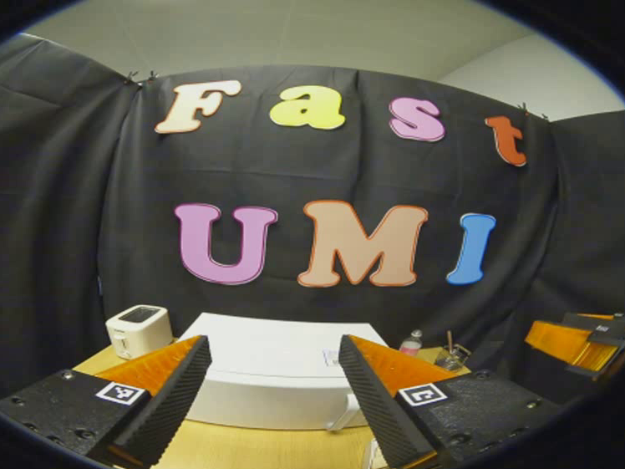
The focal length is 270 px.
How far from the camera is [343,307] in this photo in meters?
0.746

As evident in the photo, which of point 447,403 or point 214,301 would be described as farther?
point 214,301

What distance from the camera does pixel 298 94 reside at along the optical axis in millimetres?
734

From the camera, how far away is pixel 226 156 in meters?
0.720

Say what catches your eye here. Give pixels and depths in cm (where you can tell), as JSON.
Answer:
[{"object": "white microwave", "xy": [276, 393], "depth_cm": 34.2}, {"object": "white toaster", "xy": [139, 330], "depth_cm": 53.1}, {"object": "wooden table", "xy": [260, 460]}]

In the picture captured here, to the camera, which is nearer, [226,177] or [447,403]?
[447,403]

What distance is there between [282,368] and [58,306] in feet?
2.388

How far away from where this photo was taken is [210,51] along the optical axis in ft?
3.854

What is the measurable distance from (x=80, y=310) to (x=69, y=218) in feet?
1.155

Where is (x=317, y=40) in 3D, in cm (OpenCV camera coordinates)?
(8.8, -131.1, 119.0)

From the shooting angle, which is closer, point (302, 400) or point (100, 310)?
point (302, 400)

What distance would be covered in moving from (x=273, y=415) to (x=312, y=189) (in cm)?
62.6

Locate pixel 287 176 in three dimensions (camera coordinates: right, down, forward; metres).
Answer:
(-0.069, -0.183, 0.726)

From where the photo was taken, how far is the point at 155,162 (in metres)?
0.715

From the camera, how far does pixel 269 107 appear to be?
72.8 centimetres

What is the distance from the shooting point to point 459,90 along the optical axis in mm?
667

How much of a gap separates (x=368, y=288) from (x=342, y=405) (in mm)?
433

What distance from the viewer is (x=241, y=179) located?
2.364ft
